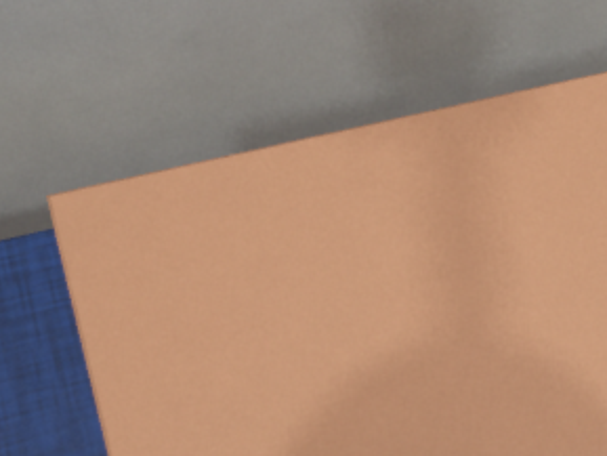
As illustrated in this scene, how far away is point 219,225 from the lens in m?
0.167

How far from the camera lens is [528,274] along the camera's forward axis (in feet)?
0.552

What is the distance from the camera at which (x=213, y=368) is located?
0.510ft

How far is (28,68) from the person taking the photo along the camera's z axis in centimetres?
27.1

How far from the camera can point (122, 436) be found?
149 millimetres

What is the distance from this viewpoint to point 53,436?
237mm

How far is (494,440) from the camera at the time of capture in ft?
0.506

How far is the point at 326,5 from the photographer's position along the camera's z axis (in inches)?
11.15
